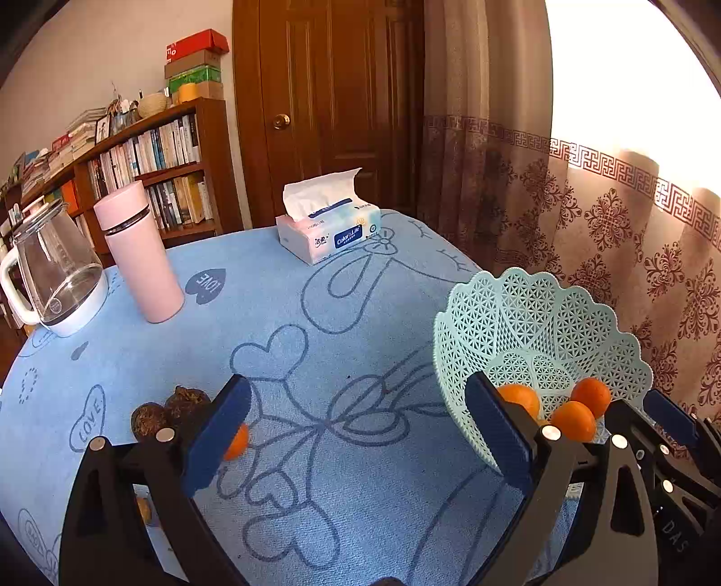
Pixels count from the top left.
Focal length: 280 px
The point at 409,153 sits 1093 millimeters from the camera.
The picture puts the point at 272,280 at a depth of 325 millimeters.
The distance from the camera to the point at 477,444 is 121 millimeters.
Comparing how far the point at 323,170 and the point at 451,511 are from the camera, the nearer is the point at 451,511.
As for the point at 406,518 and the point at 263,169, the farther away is the point at 263,169.
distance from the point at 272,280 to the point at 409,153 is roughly 1039 millimeters
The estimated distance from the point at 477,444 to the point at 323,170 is 1200 millimeters.
